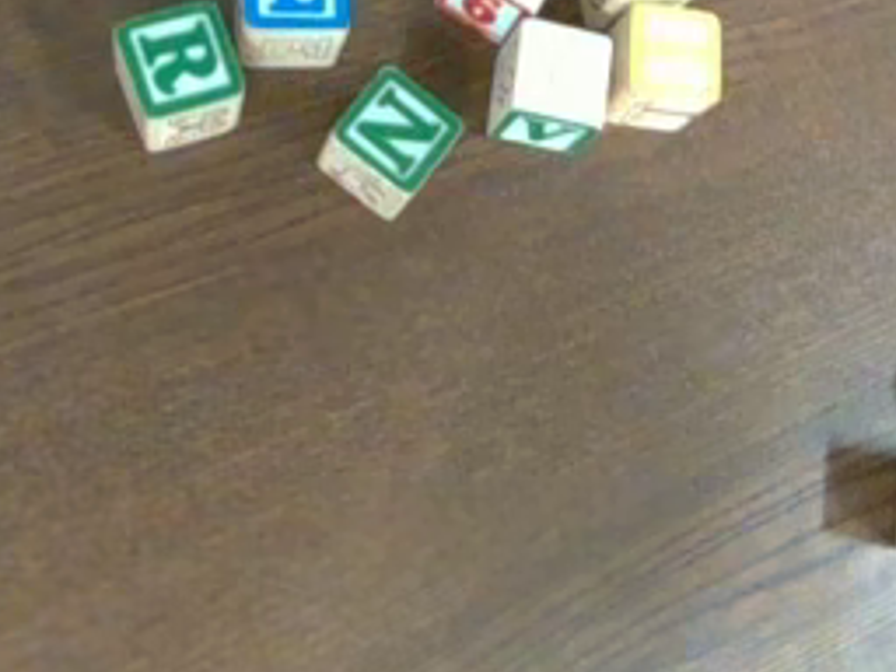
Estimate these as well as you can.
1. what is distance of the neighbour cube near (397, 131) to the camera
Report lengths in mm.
334 millimeters
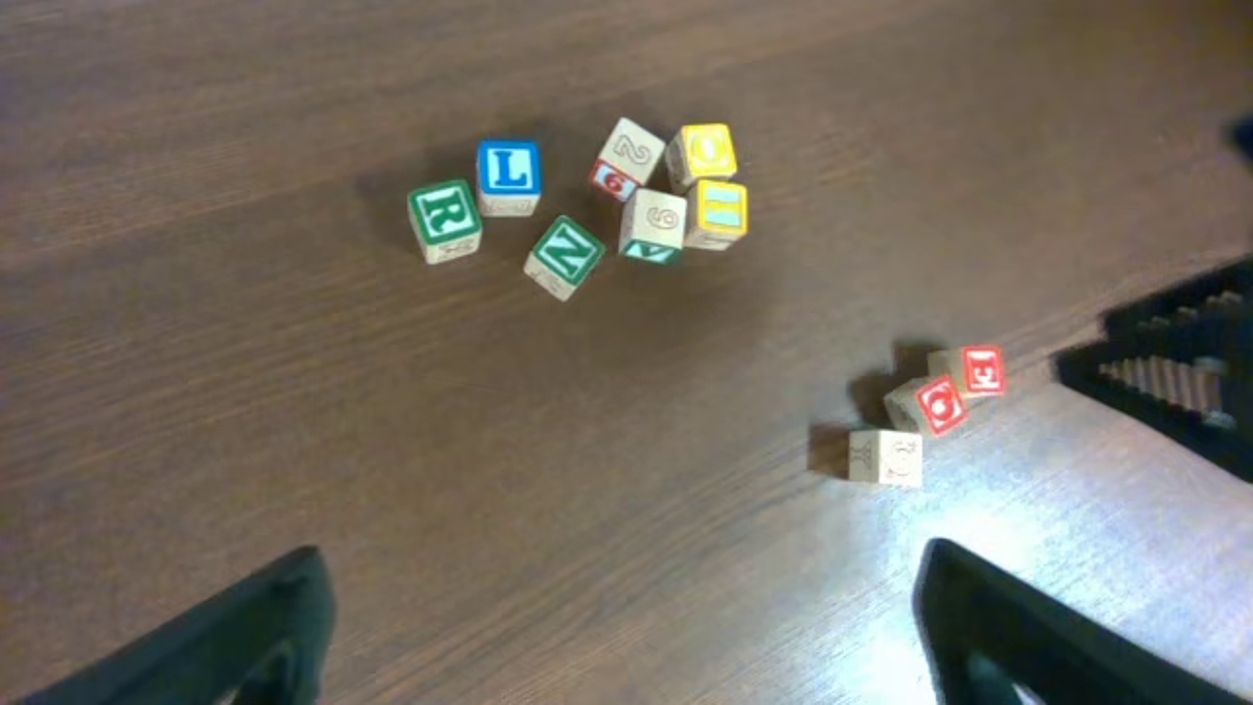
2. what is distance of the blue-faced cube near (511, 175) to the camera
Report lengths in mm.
333 millimeters
